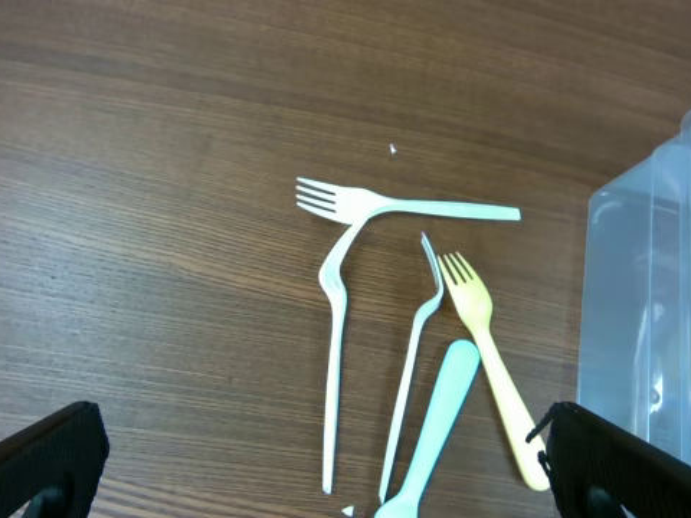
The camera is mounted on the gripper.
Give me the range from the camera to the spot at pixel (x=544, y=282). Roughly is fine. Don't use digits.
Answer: three hundred thirty-six millimetres
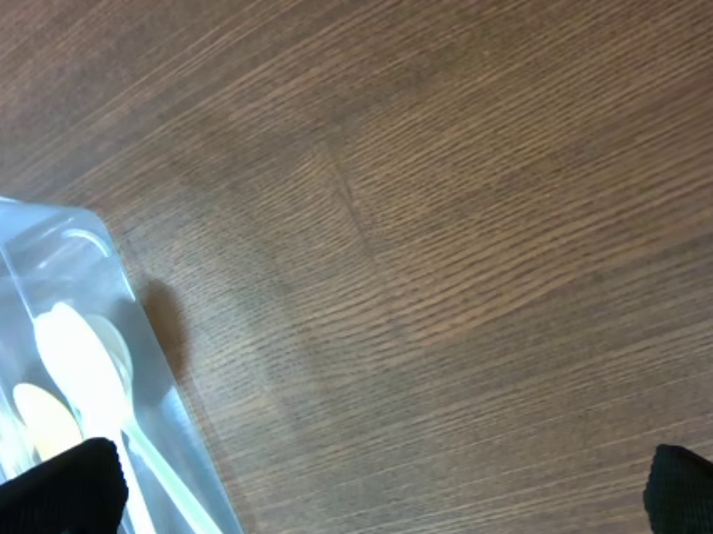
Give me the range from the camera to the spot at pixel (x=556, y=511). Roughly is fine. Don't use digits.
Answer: two hundred twenty-one millimetres
